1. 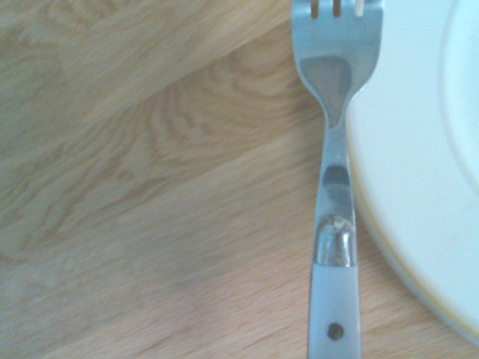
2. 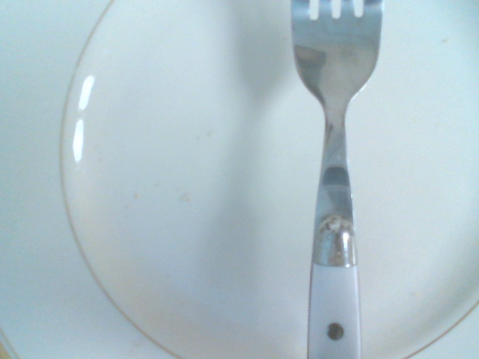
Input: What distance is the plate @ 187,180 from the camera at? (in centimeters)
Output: Approximately 18.3 cm.
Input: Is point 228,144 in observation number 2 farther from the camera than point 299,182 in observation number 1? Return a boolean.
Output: False
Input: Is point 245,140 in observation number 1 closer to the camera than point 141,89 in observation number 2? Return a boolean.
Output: False
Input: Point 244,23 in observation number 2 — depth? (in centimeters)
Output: Approximately 18.1 cm.
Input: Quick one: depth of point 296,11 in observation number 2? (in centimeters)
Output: Approximately 15.7 cm.
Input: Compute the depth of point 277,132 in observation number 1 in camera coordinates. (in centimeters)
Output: Approximately 23.2 cm.
